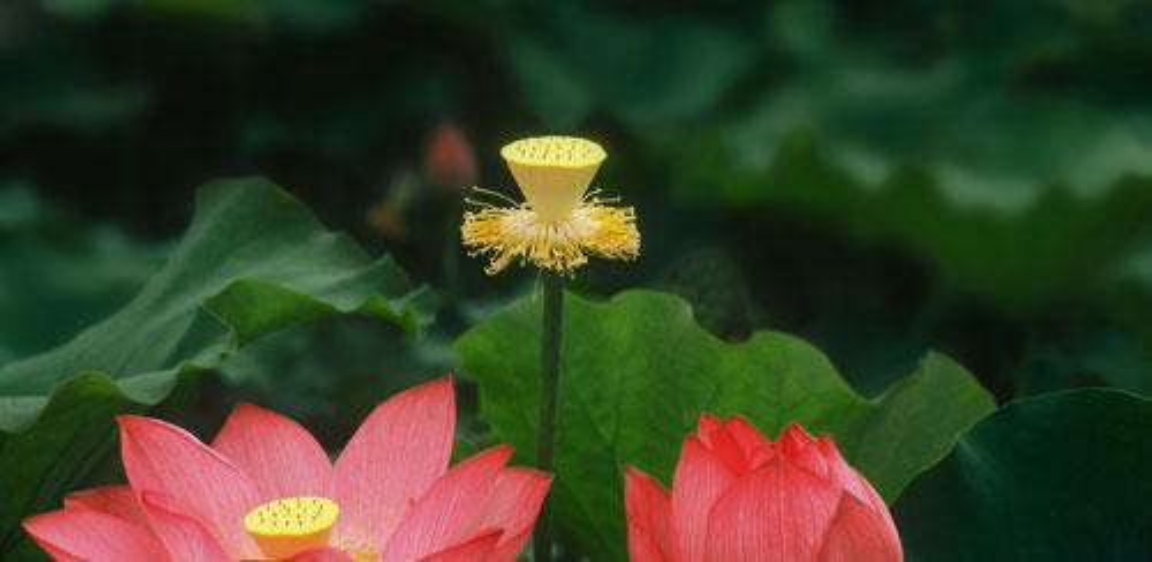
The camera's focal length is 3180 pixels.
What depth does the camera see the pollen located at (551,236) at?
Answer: Around 1.17 m.
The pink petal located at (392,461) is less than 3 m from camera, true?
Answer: Yes.
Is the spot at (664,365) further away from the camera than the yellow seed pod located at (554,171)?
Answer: Yes.
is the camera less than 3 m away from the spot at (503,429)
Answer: Yes.
